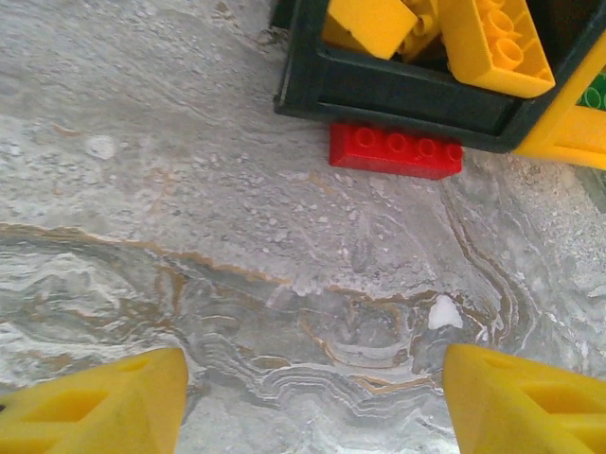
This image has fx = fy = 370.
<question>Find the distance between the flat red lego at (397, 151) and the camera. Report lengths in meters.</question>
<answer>0.171 m.</answer>
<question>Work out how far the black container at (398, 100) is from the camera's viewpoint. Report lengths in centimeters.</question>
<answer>I'd estimate 15.4 cm.</answer>
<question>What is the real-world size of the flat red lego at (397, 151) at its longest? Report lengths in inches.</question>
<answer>My estimate is 2.6 in.</answer>
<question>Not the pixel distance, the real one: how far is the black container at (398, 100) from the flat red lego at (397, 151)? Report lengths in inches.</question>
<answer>Around 1.0 in, point to point.</answer>
